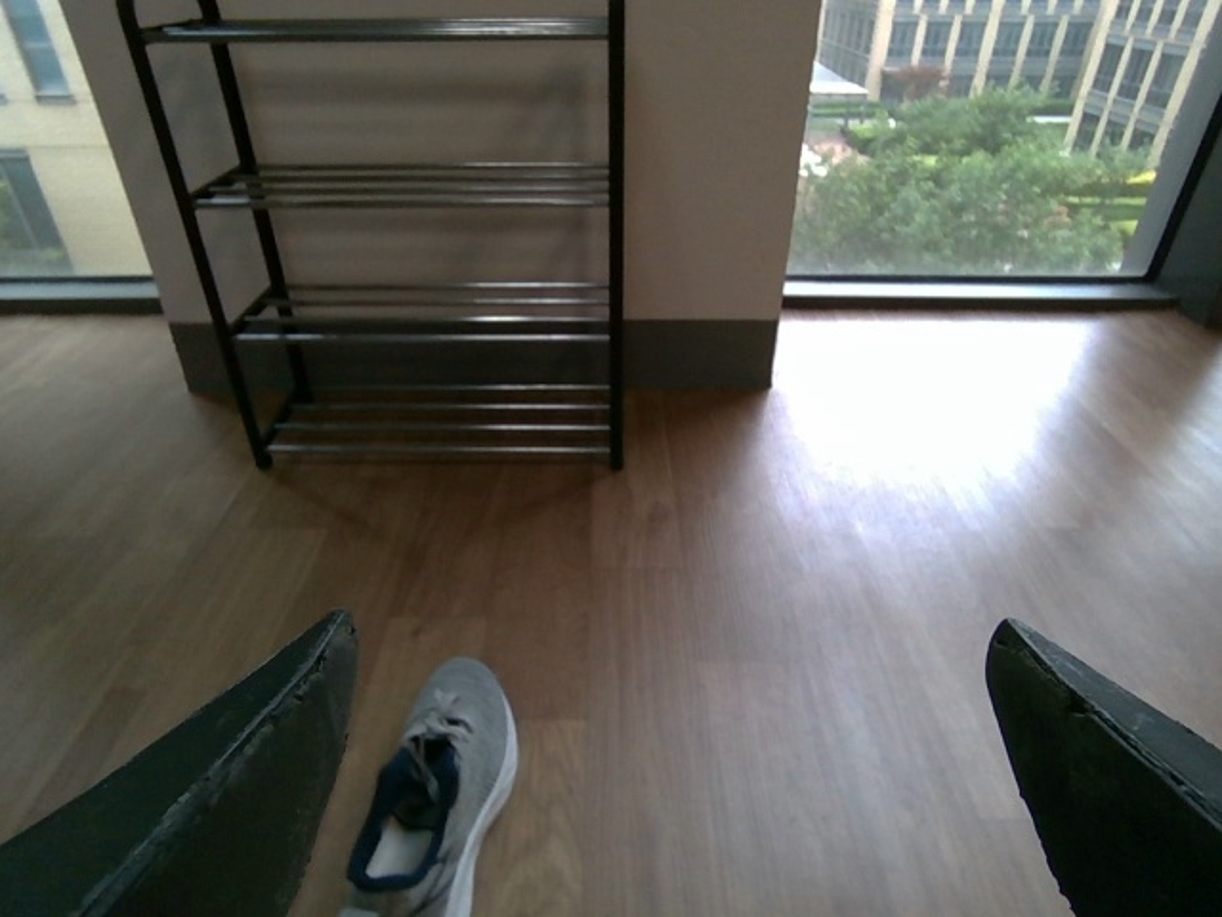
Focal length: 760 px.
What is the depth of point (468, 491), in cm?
98.5
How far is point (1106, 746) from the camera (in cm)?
7.8
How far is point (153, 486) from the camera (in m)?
0.98
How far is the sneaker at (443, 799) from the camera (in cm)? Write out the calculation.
Physical size: about 10.3 cm
Edge pixels: (378, 778), (496, 816)
Apparent size = sqrt((496 - 378)^2 + (816 - 778)^2) = 124 px
Depth = focal length * physical size / apparent size = 760 * 10.3 / 124 = 63.1 cm
